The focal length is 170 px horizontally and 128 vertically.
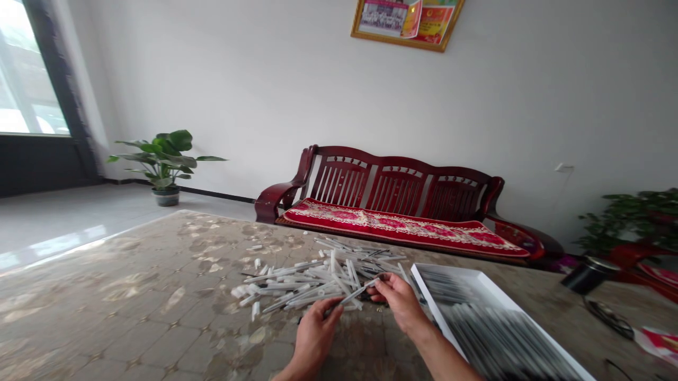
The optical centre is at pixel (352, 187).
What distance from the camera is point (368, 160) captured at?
56.59 inches

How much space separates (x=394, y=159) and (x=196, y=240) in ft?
4.562

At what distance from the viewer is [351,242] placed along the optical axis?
2.193 ft

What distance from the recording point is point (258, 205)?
36.85 inches

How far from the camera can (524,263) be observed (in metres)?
1.027

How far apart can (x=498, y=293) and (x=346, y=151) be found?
4.462 feet

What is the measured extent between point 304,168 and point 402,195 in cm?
89.9

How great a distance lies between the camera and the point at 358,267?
0.526 metres

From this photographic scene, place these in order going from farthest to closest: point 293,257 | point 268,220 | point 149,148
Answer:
1. point 149,148
2. point 268,220
3. point 293,257

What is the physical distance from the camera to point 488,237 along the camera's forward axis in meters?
1.272

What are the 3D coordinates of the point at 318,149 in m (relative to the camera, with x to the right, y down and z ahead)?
(-0.291, -0.441, 1.443)

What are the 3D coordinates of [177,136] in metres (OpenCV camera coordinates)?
(-1.368, -0.542, 1.309)

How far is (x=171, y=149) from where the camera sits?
139.2 cm

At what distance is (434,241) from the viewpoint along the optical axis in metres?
1.033

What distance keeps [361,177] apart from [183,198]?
178.2 centimetres

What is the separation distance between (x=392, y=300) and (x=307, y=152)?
130.7 centimetres

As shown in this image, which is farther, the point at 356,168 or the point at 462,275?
the point at 356,168

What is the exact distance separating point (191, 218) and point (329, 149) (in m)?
1.095

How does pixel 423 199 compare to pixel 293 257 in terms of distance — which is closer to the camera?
pixel 293 257

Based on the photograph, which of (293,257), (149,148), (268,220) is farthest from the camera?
(149,148)

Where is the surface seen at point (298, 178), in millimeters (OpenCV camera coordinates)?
(-451, -113, 1418)

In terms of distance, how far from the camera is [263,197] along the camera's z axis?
923 mm
